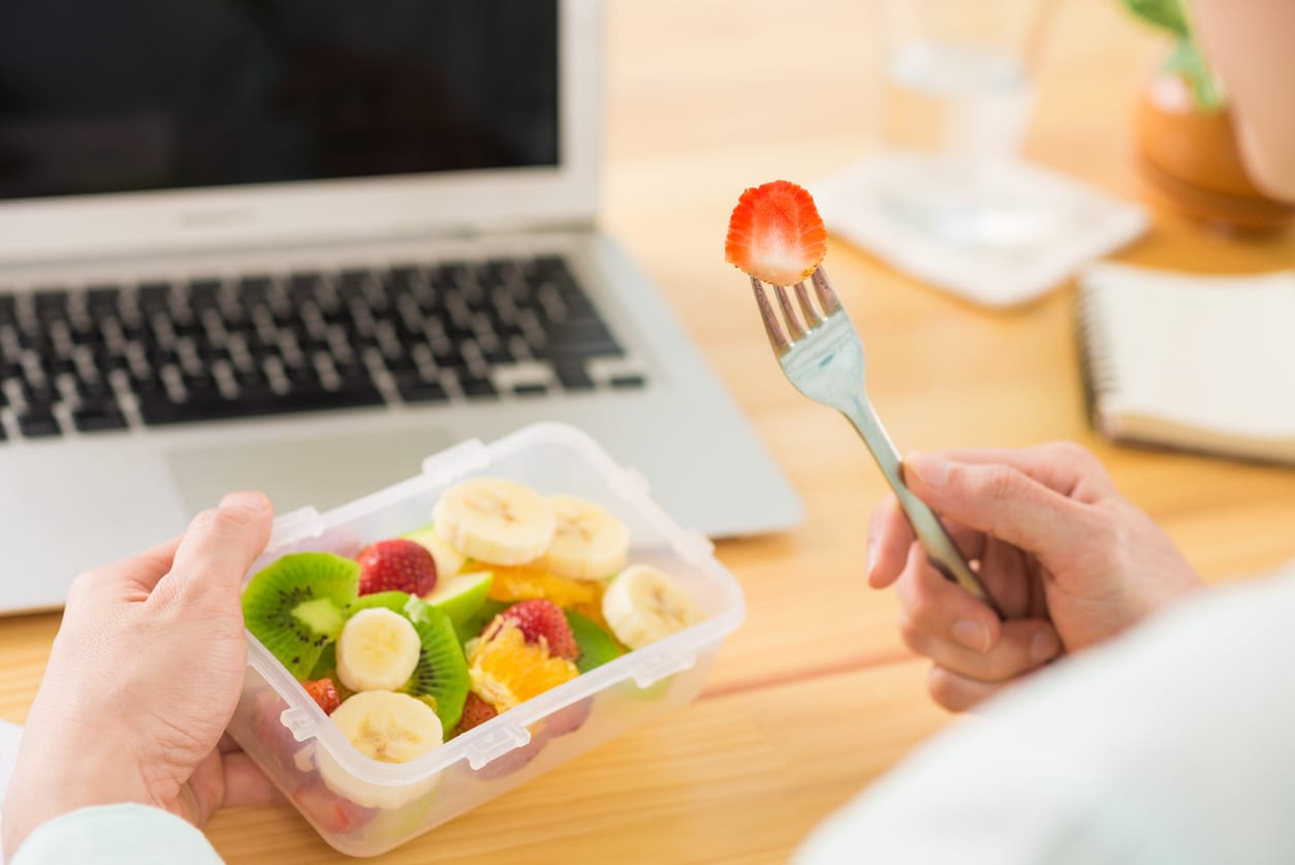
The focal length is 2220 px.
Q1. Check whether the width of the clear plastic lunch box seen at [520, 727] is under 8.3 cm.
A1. nope

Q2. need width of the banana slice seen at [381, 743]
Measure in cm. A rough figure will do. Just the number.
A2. 4

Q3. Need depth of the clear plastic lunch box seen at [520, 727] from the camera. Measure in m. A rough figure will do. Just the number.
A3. 0.73

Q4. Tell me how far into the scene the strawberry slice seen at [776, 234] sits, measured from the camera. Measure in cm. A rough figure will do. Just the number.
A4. 70

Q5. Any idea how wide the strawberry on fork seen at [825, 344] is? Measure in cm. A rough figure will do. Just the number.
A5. 3

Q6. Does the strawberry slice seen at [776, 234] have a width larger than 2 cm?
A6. yep

